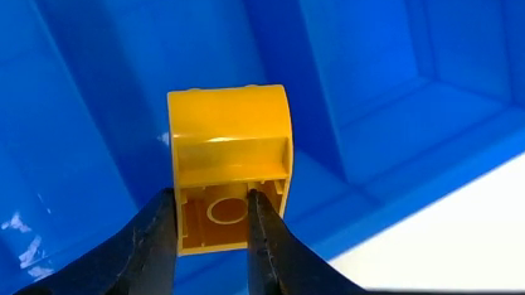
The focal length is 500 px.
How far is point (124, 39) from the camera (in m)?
0.212
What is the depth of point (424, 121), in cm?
23.0
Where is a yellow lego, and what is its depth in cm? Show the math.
Location: (231, 149)
Edge pixels: (172, 173), (291, 165)
Size in pixels = sqrt((291 - 172)^2 + (173 - 165)^2) = 119 px
True size: about 3.2 cm
Depth = focal length * true size / size in pixels = 500 * 3.2 / 119 = 13.4 cm
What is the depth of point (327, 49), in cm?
24.6
